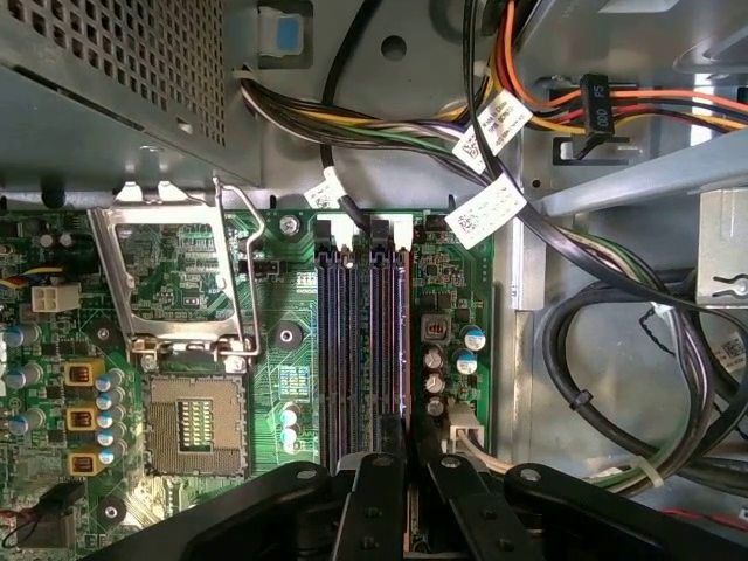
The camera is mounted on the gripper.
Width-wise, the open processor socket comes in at 4.0 cm.
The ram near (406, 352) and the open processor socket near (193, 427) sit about 9.4 cm from each other.
